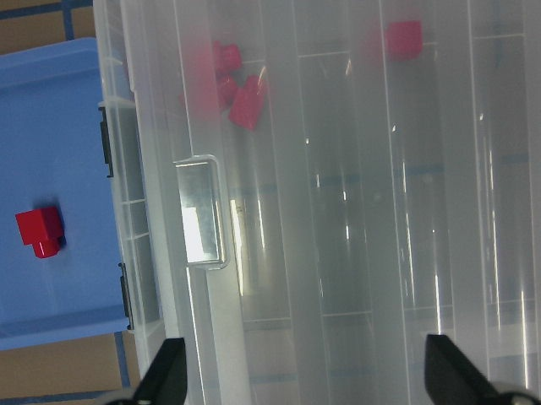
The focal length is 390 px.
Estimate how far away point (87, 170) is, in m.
0.464
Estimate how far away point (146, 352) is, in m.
0.300
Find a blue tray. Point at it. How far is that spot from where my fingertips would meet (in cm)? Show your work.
Where the fingertips would meet: pixel (303, 344), depth ~ 16.0 cm
Blue tray: pixel (62, 297), depth ~ 48.1 cm
Forward = object depth - fingertip depth = 48.1 - 16.0 = 32.1 cm
Right of the fingertips ~ -27.0 cm
Down from the fingertips ~ 5.7 cm
Distance = sqrt(forward**2 + right**2 + down**2) = sqrt(32.1**2 + (-27.0)**2 + 5.7**2) = 42.3 cm
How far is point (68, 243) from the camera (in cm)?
47.4
